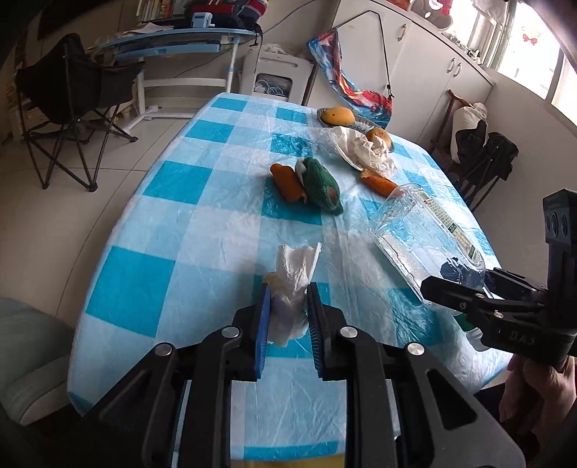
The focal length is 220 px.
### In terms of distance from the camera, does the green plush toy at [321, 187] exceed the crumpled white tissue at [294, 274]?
yes

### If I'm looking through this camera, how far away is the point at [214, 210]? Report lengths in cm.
about 17.7 cm

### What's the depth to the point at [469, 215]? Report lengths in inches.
about 11.7 in

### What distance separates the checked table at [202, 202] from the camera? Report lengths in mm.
about 179 mm

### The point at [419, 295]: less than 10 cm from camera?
no

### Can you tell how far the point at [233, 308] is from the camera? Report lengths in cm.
about 13.0 cm

